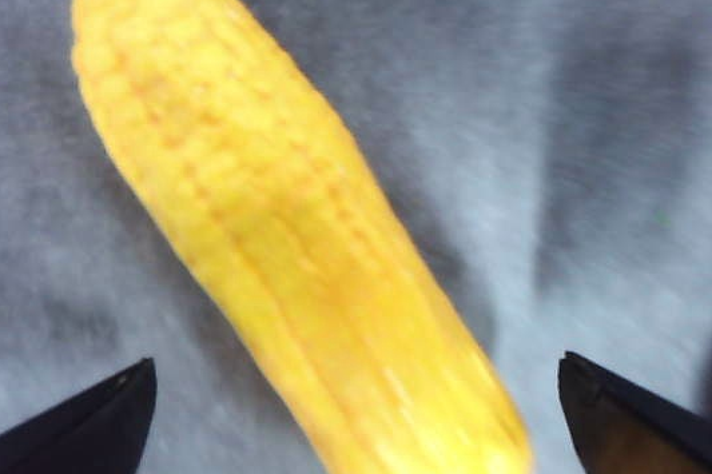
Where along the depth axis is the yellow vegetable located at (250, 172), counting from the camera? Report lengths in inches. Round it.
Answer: 4 inches, roughly.
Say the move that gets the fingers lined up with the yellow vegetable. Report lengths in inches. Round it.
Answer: It needs 1 inch to the left and 2 inches up.
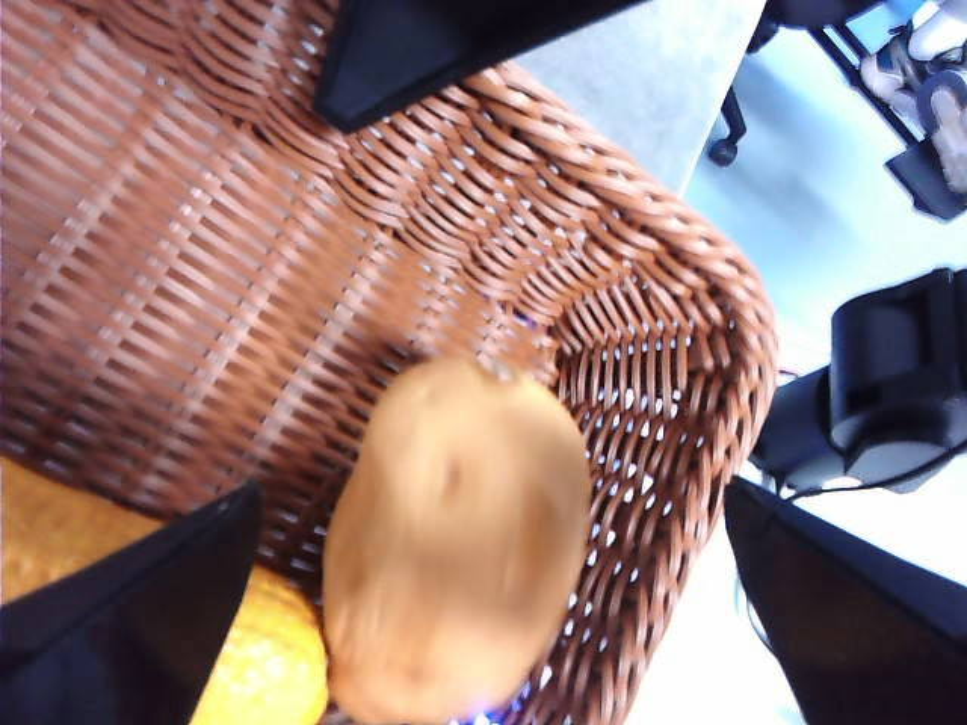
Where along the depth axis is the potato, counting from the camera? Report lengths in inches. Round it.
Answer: 8 inches, roughly.
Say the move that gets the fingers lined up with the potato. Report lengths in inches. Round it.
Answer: It needs 0 inches to the left and 2 inches down.
